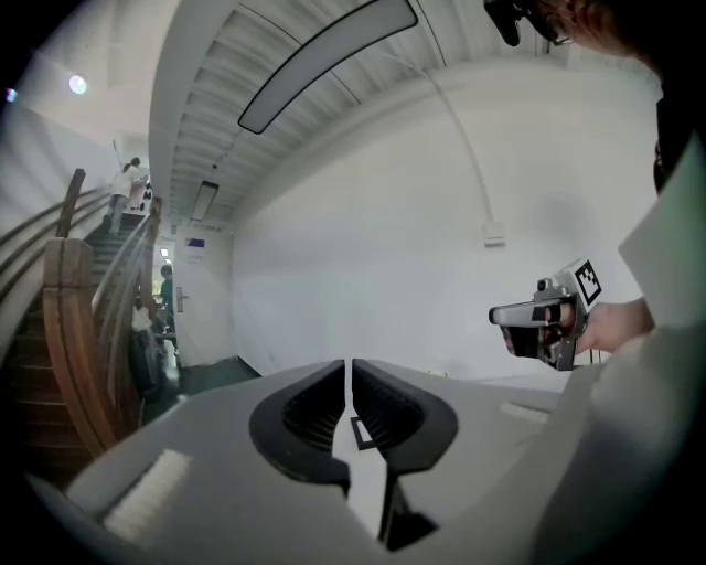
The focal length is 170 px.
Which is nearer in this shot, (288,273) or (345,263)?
(345,263)

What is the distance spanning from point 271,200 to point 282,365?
1.787m

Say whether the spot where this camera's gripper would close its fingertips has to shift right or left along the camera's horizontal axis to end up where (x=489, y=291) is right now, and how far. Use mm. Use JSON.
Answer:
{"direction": "right", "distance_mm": 569}

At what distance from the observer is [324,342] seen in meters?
1.118

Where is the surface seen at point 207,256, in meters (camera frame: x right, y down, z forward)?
(-2.572, -0.432, 2.442)

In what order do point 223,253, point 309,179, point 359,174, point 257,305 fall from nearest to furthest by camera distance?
point 359,174 → point 309,179 → point 257,305 → point 223,253

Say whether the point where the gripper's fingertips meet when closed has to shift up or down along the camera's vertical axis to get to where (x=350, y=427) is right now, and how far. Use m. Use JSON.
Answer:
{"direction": "down", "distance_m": 0.363}

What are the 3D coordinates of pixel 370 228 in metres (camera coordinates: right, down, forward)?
(0.110, -0.297, 0.931)

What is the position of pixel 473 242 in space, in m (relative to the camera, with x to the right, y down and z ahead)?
(0.533, -0.166, 0.618)

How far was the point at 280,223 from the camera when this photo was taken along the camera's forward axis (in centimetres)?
152.5

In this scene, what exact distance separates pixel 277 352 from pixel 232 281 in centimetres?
170.4

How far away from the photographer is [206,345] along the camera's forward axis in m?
2.187

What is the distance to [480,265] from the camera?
0.602 m

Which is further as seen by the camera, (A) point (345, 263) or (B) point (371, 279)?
(A) point (345, 263)

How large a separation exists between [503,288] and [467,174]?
1.789 ft

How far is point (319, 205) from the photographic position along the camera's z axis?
3.926ft

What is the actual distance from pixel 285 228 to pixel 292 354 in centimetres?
115.0

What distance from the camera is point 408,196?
2.608 ft

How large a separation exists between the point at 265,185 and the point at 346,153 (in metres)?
1.370

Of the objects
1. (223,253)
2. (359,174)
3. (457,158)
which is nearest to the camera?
(457,158)

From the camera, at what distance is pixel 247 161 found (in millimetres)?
1584

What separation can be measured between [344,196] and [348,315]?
2.551 feet

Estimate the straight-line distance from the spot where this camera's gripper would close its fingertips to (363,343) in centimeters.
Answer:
88.3

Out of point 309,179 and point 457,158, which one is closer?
point 457,158

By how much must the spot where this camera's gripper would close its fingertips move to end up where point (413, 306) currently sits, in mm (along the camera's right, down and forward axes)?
(294, 72, 664)

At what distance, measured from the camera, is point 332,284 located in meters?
1.088

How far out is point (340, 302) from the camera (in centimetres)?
104.4
